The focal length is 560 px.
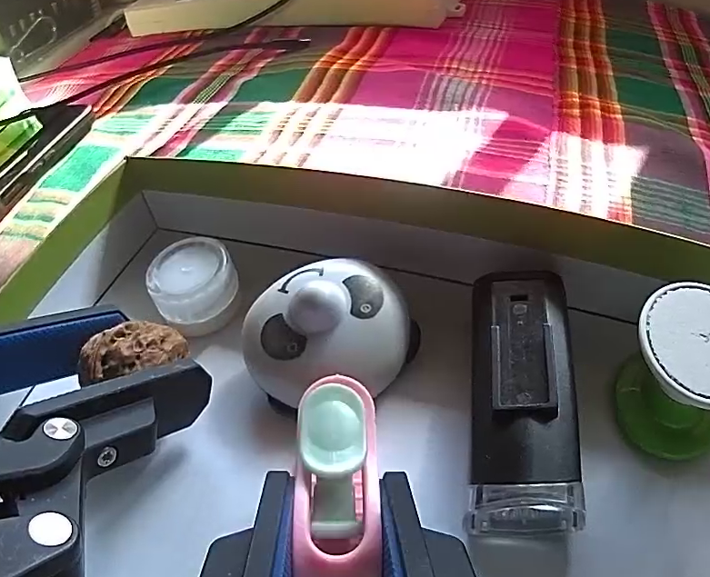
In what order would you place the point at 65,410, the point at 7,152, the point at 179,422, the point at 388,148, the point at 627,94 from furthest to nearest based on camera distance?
the point at 7,152 > the point at 627,94 > the point at 388,148 > the point at 179,422 > the point at 65,410

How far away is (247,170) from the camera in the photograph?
0.557ft

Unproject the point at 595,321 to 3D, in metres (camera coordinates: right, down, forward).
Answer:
(0.070, 0.008, 0.151)

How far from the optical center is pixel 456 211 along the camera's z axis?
0.150 meters

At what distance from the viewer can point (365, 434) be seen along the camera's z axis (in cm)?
11.6

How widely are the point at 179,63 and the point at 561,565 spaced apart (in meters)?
0.353

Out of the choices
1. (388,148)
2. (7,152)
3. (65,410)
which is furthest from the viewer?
(7,152)

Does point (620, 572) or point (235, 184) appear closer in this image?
point (620, 572)

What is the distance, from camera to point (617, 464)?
124 millimetres

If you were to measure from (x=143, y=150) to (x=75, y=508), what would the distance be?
0.699 feet

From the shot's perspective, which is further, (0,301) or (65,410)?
(0,301)

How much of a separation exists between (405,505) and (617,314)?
0.086 metres

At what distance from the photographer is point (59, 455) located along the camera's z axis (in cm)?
8.8

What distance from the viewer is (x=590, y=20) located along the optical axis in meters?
0.325

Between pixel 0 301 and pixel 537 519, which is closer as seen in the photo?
pixel 537 519

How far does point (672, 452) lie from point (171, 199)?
17.7 centimetres

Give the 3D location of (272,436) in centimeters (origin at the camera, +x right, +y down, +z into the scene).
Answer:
(-2.2, 3.9, 14.2)

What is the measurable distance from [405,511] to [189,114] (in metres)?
0.242

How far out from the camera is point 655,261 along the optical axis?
131 millimetres

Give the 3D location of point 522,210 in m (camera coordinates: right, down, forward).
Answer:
(0.043, -0.021, 0.141)

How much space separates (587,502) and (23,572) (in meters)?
0.119

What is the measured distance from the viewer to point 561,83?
26.1 cm

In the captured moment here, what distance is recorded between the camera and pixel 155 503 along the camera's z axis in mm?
132
